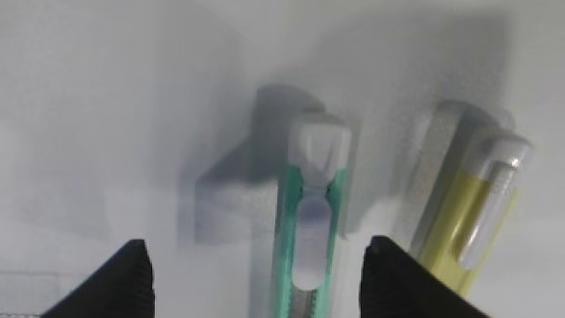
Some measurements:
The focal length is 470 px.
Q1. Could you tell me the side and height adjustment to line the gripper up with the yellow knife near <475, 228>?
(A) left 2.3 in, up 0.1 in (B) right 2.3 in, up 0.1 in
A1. B

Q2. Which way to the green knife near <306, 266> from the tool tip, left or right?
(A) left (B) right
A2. B

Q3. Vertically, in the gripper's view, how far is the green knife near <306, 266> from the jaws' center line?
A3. Down 0.3 in.

